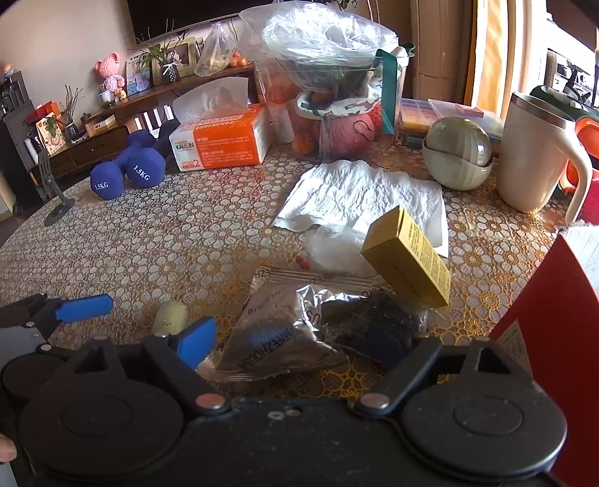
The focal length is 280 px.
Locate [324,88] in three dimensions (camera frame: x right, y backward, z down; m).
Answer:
(0.037, -0.300, -0.207)

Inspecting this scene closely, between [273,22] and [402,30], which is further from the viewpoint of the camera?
[402,30]

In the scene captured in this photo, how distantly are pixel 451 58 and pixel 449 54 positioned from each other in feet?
0.082

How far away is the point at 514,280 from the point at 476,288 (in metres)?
0.049

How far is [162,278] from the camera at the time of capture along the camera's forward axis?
248 mm

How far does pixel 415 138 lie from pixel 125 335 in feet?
1.449

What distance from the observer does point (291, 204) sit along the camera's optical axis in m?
0.294

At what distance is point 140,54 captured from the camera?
1277 millimetres

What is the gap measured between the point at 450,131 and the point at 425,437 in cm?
31.2

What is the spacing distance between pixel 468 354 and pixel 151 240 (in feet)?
1.034

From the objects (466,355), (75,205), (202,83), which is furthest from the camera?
(202,83)

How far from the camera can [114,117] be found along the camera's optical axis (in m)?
1.405

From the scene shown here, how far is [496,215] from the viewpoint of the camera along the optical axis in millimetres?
257

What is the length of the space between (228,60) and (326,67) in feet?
4.374

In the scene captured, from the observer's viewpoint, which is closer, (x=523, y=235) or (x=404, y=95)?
(x=523, y=235)

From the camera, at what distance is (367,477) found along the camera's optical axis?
35mm

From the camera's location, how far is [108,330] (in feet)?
0.692

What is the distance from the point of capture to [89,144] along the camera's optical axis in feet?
4.563

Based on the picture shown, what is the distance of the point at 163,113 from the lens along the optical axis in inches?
58.80

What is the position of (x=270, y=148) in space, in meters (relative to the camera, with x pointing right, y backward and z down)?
(-0.037, -0.408, -0.165)

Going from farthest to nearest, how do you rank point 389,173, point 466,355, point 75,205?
point 75,205
point 389,173
point 466,355

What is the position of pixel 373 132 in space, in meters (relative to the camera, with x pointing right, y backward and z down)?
(0.105, -0.333, -0.162)

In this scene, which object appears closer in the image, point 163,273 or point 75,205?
point 163,273
